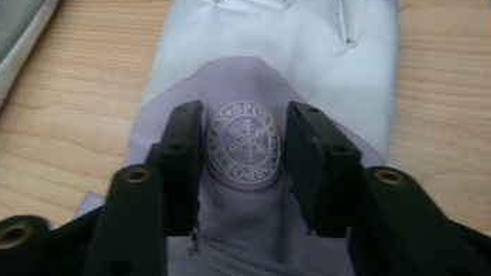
Operator: Is the round snowflake badge small enough across to fit a 11 millimetres opening?
[A] No [B] Yes
Robot: A
Operator: Checking: how far is the round snowflake badge from my camera right now?
[A] 96 millimetres [B] 177 millimetres
Robot: A
